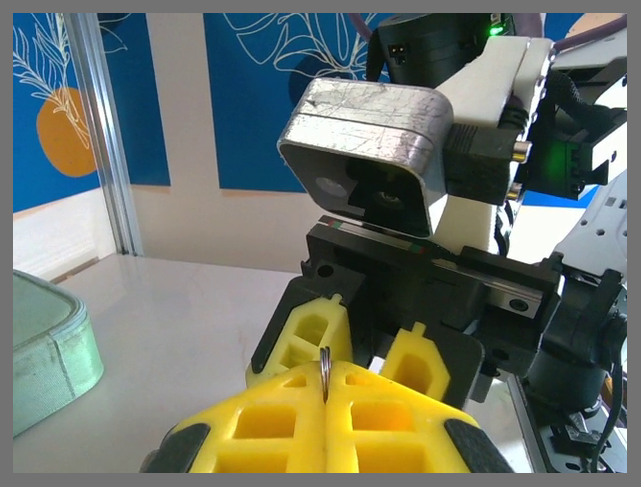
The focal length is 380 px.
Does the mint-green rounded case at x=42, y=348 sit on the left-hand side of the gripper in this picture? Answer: yes
